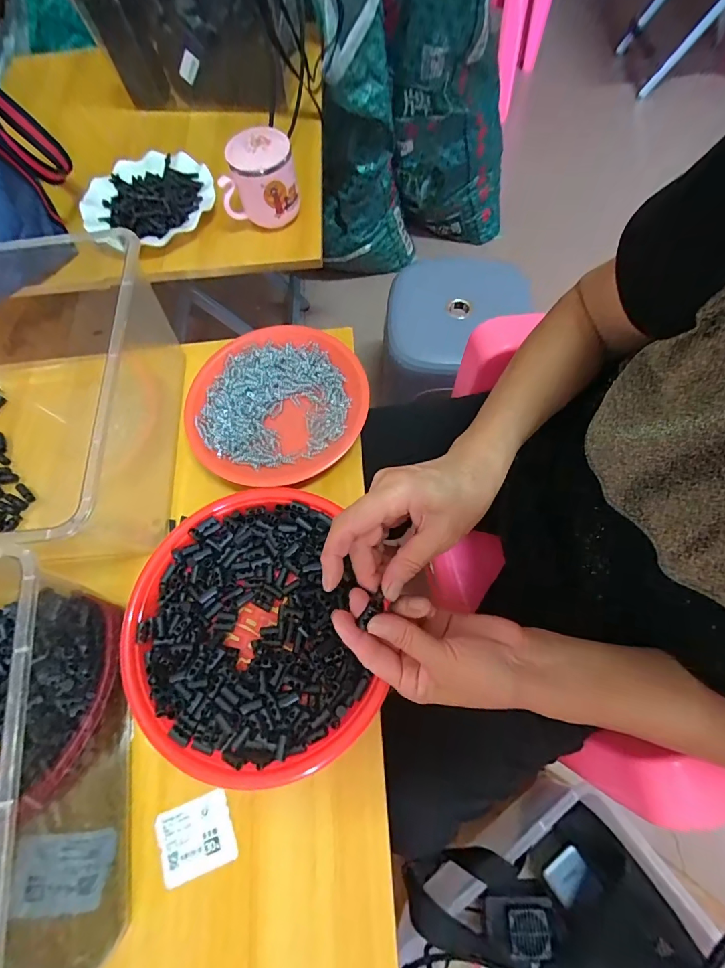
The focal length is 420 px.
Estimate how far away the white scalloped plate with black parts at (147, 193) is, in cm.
58.9
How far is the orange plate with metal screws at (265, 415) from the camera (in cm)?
45.4
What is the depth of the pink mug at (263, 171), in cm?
53.2
